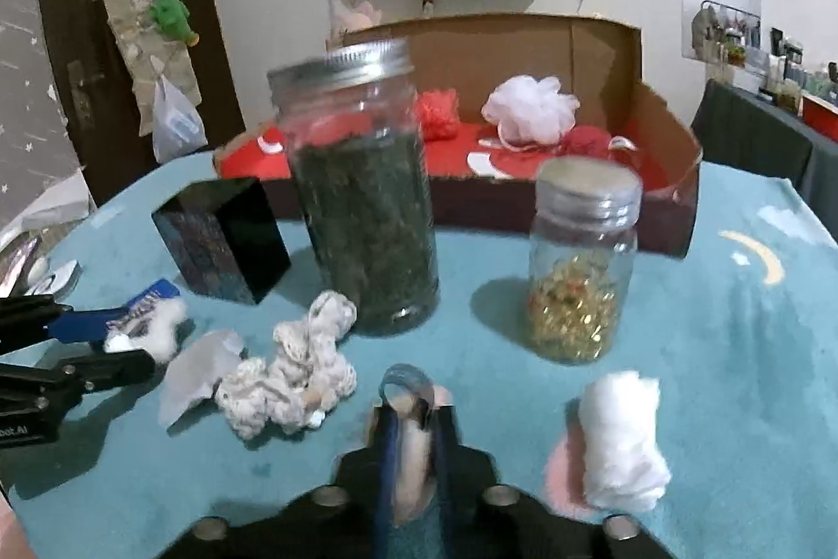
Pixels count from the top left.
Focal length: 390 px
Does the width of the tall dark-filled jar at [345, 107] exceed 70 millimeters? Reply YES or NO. NO.
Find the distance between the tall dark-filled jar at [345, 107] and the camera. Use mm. Approximately 119 millimeters.
